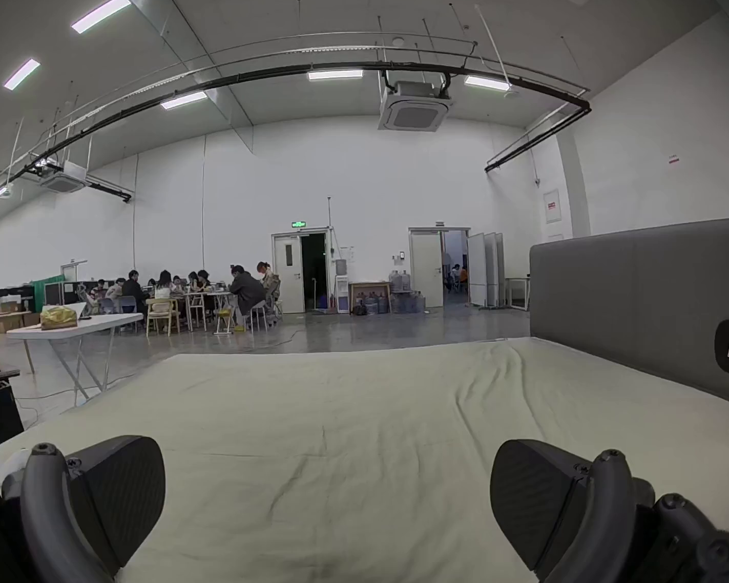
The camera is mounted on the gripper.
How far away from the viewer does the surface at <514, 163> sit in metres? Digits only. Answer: 7.67
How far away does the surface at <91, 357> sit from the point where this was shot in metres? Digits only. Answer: 2.77
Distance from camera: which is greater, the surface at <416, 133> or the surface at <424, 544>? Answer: surface at <416, 133>
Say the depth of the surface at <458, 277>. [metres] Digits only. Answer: 8.43
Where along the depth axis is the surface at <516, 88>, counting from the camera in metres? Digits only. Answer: 5.51
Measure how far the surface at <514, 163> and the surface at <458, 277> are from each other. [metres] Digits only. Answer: 3.99
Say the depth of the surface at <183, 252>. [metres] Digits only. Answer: 6.98
